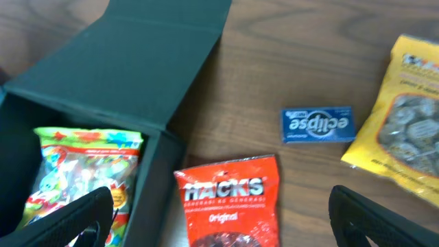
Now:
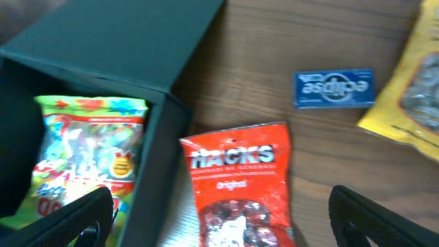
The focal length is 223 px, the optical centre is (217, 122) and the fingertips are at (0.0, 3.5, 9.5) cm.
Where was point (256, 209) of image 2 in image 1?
[247, 242]
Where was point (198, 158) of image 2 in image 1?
[191, 190]
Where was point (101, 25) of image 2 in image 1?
[102, 63]
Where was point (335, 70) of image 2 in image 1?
[319, 107]
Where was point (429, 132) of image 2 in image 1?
[405, 167]
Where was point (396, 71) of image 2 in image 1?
[374, 109]
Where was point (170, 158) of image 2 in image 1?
[164, 190]
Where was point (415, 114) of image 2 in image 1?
[392, 150]
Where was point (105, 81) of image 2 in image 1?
[104, 117]
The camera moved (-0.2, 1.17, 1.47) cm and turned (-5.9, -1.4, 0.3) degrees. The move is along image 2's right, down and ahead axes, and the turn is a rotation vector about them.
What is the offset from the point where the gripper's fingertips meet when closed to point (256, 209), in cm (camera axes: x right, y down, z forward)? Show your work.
Match in image 1: (247, 242)
Lens distortion: small
Corrected for the turn = (247, 242) rotated by (5.9, 1.4, -0.3) degrees = (252, 214)
Disparity in y = 214 - 209 = 5 px, too small to triangulate
Depth ≈ 21.2 cm
Right of the camera = (x - centre x) × depth / focal length = (256 - 217) × 21.2 / 223 = 3.7 cm
Down from the camera = (y - centre y) × depth / focal length = (209 - 122) × 21.2 / 223 = 8.3 cm
From the fingertips = (right, down, depth) - fingertips = (3.7, 8.3, 21.2) - (0.0, 3.5, 9.5) = (3.7, 4.8, 11.7) cm
Would closing now pinch that exact spot? no
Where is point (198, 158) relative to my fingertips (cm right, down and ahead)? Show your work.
Match in image 1: (191, 190)
Lens distortion: small
Corrected for the turn = (191, 190) rotated by (5.9, 1.4, -0.3) degrees = (197, 166)
Disparity in y = 166 - 158 = 8 px, too small to triangulate
Depth ≈ 24.4 cm
Right of the camera = (x - centre x) × depth / focal length = (198 - 217) × 24.4 / 223 = -2.1 cm
Down from the camera = (y - centre y) × depth / focal length = (158 - 122) × 24.4 / 223 = 3.9 cm
From the fingertips = (right, down, depth) - fingertips = (-2.1, 3.9, 24.4) - (0.0, 3.5, 9.5) = (-2.1, 0.4, 14.9) cm
Would closing now pinch that exact spot? no
